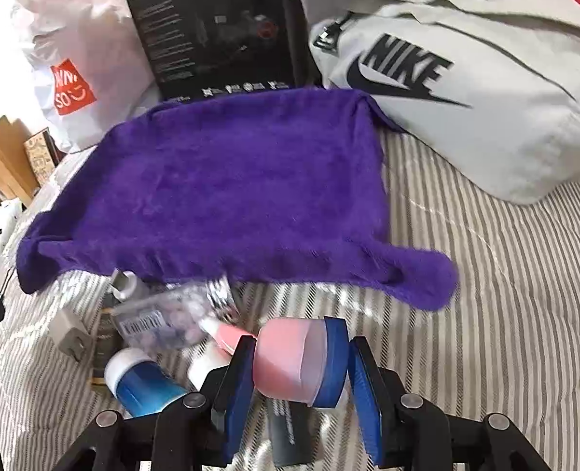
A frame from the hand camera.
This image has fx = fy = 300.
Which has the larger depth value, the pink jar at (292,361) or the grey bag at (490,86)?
the grey bag

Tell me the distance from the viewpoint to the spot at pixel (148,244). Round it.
7 inches

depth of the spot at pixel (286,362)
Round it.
4 inches

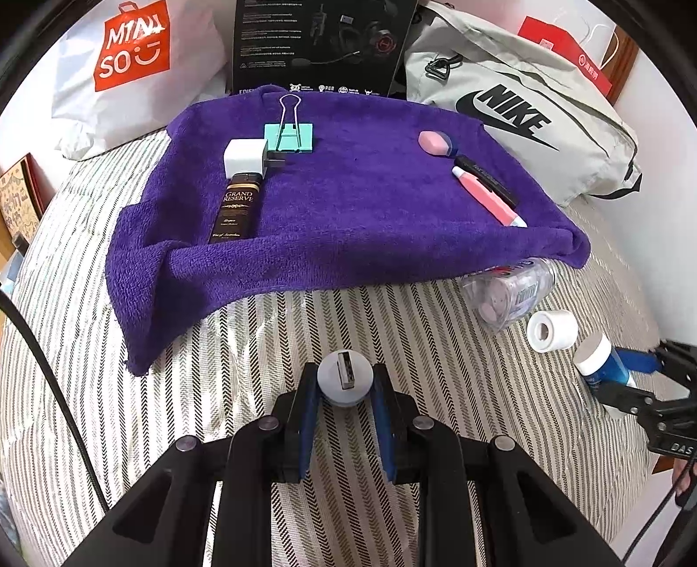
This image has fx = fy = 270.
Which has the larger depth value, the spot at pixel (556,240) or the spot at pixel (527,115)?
the spot at pixel (527,115)

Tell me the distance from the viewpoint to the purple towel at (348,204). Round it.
7 inches

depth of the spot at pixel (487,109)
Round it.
10 inches

